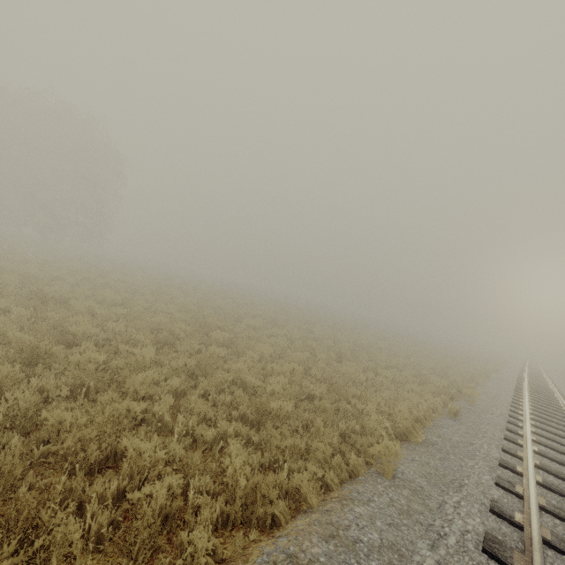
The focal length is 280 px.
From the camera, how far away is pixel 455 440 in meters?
6.94

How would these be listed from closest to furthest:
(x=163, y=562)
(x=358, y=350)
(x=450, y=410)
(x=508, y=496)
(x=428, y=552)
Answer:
(x=163, y=562)
(x=428, y=552)
(x=508, y=496)
(x=450, y=410)
(x=358, y=350)

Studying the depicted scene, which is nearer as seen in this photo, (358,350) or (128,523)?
(128,523)

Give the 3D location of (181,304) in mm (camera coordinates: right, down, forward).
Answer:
(-5652, 1209, 15797)

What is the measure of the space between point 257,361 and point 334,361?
4.26 meters

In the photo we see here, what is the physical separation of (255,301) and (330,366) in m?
20.0

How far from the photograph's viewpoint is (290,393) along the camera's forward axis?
24.5 ft

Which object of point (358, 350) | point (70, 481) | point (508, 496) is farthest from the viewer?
point (358, 350)

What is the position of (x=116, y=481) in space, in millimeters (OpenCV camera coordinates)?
(-1968, 2367, 3359)

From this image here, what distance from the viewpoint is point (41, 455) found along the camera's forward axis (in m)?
3.76

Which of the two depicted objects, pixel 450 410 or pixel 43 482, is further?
pixel 450 410

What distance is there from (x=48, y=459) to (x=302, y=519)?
332 centimetres

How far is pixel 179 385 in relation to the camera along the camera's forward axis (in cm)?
646

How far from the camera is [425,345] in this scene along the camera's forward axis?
29.2 m

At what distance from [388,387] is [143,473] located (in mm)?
9405

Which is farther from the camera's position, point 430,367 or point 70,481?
point 430,367

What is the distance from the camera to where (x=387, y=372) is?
1209 cm

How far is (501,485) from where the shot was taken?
16.2 feet

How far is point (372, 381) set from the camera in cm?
1038
